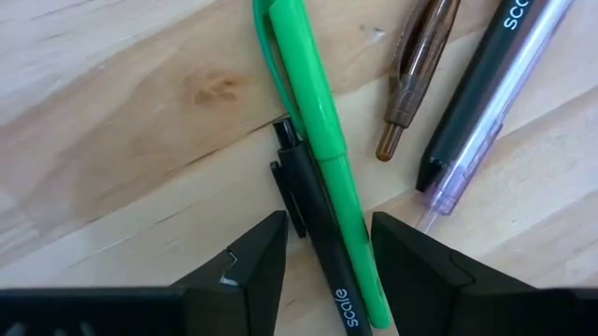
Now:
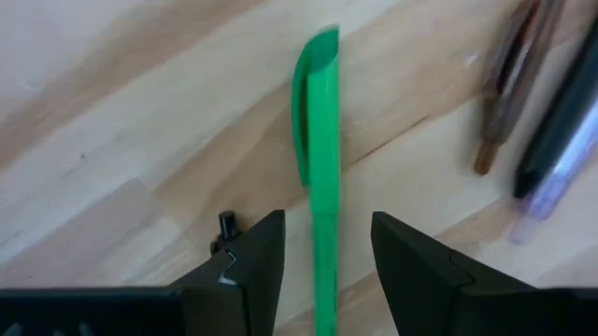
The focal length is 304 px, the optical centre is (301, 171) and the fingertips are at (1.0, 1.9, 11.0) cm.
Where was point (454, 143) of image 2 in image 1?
[358, 124]
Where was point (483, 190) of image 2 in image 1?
[387, 181]
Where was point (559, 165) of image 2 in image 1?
[460, 159]
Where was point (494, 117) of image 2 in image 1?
[398, 97]
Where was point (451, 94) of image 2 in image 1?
[358, 71]
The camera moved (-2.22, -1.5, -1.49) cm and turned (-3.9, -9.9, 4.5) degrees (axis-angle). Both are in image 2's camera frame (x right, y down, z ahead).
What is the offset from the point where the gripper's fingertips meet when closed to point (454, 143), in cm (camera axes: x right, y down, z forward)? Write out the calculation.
Match in image 1: (358, 124)
Lens distortion: small
Corrected for the turn = (358, 124) rotated by (3.9, 9.9, -4.5) degrees = (411, 93)
Shift in y = 93 - 143 = -50 px
Pixels from centre = 93 - 171 = -78 px
Depth = (focal length · move down - pixels from centre · move ahead) / shift = (304 · (-1.5) - (-78) · (-1.49)) / (-50) = (-456 - 116.22) / (-50) = -572.22 / (-50) = 11.4 cm
Right of the camera = (x - centre x) · depth / focal length = (454 - 301) · 11.4 / 304 = 5.7 cm
Down from the camera = (y - centre y) · depth / focal length = (143 - 171) · 11.4 / 304 = -1.1 cm
From the fingertips = (right, down, depth) - fingertips = (5.7, -1.1, 11.4) - (1.0, 1.9, 11.0) = (4.7, -3.0, 0.4) cm
Between the fingers? no
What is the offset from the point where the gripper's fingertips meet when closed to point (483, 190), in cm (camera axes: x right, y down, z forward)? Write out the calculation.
Match in image 1: (387, 181)
Lens distortion: small
Corrected for the turn = (387, 181) rotated by (3.9, 9.9, -4.5) degrees = (447, 151)
Shift in y = 151 - 190 = -39 px
Pixels from centre = 151 - 171 = -20 px
Depth = (focal length · move down - pixels from centre · move ahead) / shift = (304 · (-1.5) - (-20) · (-1.49)) / (-39) = (-456 - 29.8) / (-39) = -485.8 / (-39) = 12.5 cm
Right of the camera = (x - centre x) · depth / focal length = (483 - 301) · 12.5 / 304 = 7.5 cm
Down from the camera = (y - centre y) · depth / focal length = (190 - 171) · 12.5 / 304 = 0.8 cm
From the fingertips = (right, down, depth) - fingertips = (7.5, 0.8, 12.5) - (1.0, 1.9, 11.0) = (6.5, -1.1, 1.5) cm
Between the fingers? no
